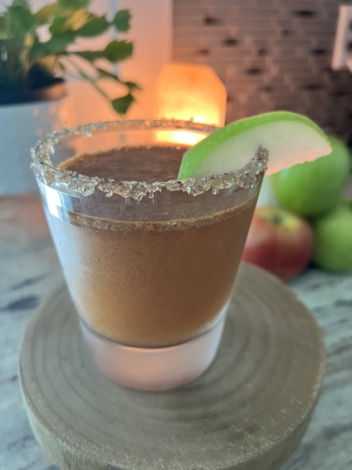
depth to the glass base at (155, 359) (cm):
23.7
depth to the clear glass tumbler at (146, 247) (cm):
20.3
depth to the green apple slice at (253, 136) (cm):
20.7
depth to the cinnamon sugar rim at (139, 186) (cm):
18.9
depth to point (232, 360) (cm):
24.9
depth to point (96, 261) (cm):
21.2
